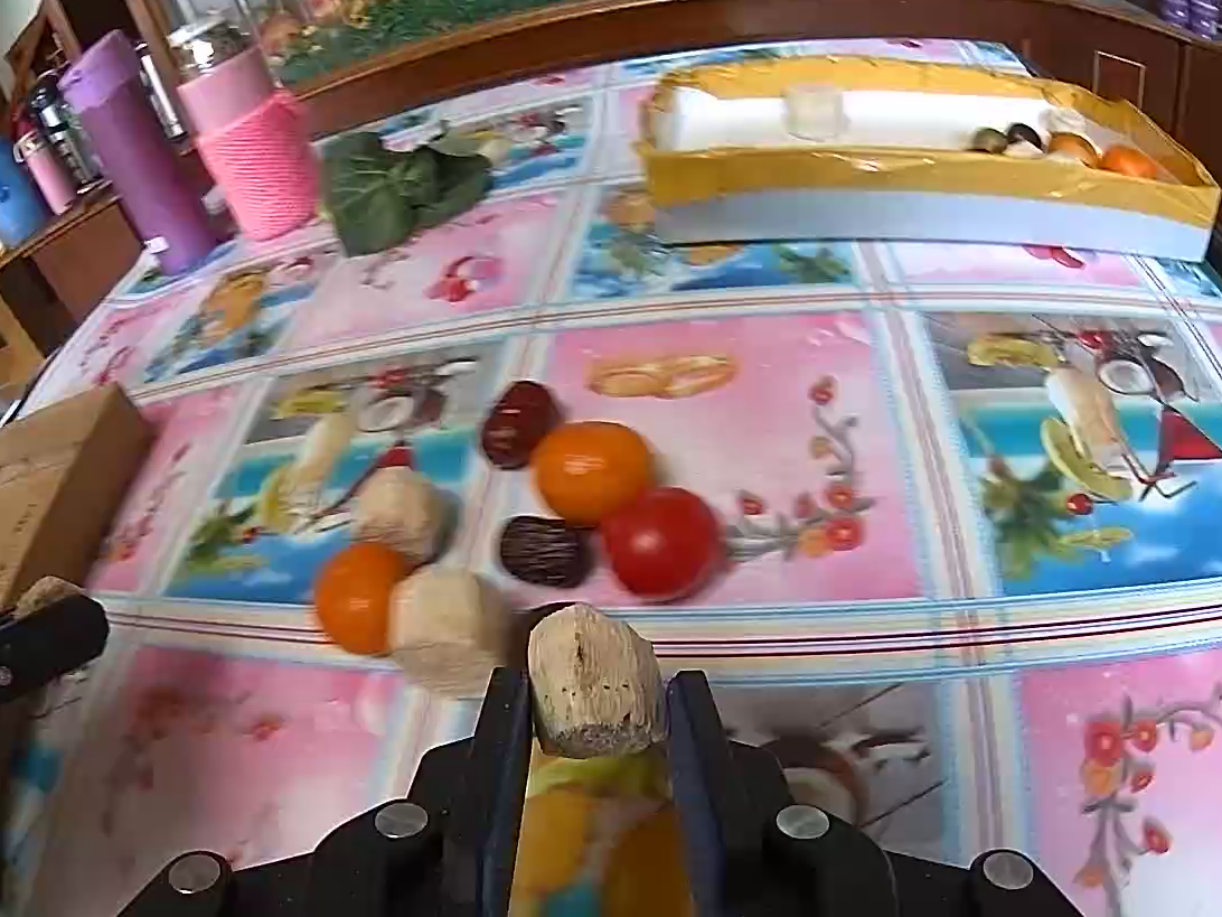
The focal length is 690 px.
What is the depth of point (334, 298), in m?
0.352
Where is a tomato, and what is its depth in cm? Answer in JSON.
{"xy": [659, 542], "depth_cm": 17.1}
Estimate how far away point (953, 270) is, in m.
0.251
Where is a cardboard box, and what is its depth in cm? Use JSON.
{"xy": [26, 502], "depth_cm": 31.0}
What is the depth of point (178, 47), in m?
0.340
